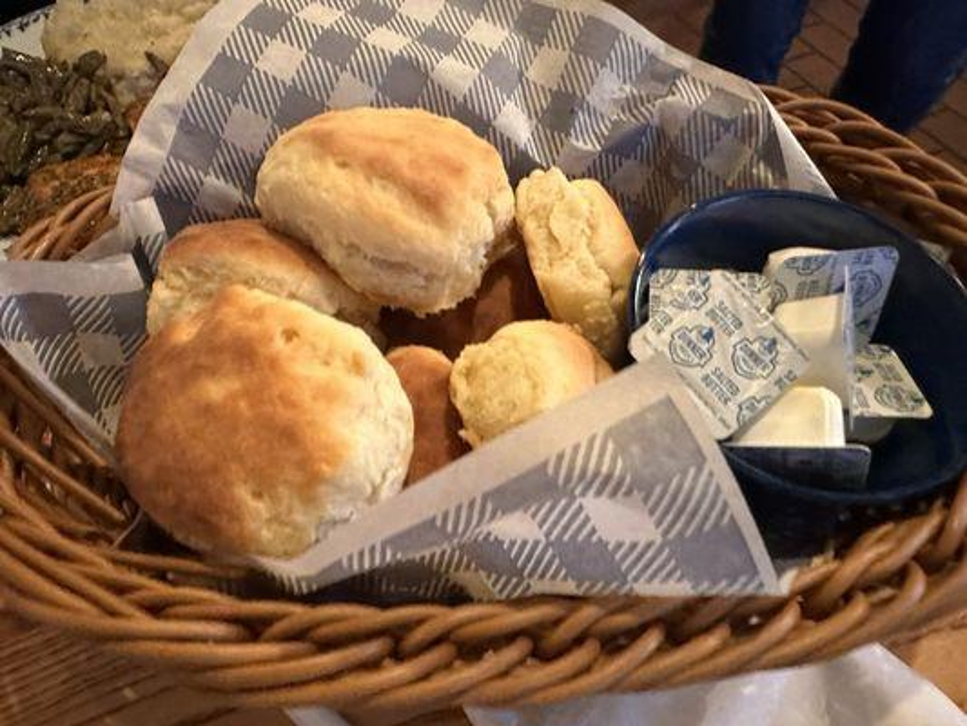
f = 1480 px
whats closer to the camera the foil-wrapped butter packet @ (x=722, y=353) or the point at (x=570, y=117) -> foil-wrapped butter packet @ (x=722, y=353)
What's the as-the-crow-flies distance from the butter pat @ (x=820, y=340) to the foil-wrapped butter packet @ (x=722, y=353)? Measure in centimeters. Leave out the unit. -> 2.4
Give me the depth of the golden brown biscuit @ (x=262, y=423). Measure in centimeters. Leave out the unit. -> 32.1
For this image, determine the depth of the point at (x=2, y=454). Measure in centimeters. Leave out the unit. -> 34.6
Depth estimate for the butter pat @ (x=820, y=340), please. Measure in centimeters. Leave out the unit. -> 35.6
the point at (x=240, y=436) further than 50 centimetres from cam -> no
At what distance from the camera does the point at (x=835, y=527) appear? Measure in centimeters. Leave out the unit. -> 33.9
